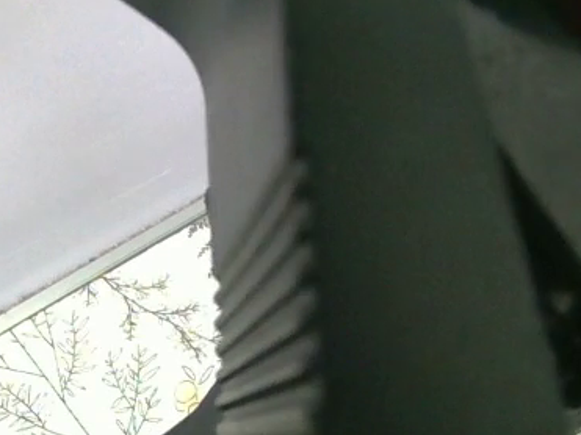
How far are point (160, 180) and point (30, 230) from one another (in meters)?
0.066

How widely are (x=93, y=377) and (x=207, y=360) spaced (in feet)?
0.153

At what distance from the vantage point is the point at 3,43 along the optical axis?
0.264 meters

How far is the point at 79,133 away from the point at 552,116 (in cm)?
28.3

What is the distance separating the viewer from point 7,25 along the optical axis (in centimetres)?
26.0

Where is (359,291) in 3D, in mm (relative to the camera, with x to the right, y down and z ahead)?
(4, 4, 40)

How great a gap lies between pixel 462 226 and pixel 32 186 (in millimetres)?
296

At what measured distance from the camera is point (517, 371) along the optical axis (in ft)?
0.127

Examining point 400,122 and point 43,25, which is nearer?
point 400,122

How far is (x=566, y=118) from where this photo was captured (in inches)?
1.96

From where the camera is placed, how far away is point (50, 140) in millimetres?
301

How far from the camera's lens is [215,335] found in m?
0.283

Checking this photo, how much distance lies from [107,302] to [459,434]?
0.277 metres

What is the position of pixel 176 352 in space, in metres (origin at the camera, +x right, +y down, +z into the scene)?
(-0.047, 0.057, 0.280)

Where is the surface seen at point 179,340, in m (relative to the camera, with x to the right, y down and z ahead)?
(-0.046, 0.052, 0.283)

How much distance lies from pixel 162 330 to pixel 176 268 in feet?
0.106

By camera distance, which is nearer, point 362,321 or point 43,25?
point 362,321

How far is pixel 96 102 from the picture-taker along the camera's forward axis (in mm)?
304

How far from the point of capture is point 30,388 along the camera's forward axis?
0.274m

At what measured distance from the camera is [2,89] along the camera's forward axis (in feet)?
0.899
